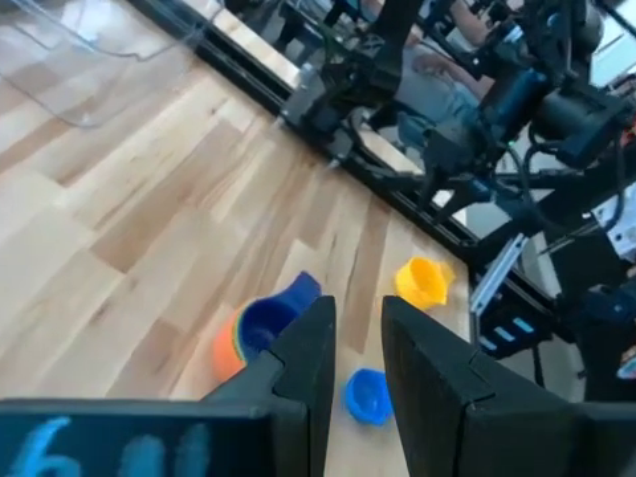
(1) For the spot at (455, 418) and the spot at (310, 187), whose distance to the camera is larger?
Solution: The spot at (310, 187)
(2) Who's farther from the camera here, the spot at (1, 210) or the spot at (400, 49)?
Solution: The spot at (400, 49)
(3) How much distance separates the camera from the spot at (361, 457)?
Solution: Approx. 426 mm
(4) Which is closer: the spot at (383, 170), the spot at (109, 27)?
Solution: The spot at (109, 27)
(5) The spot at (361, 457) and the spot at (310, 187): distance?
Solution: Approx. 362 mm
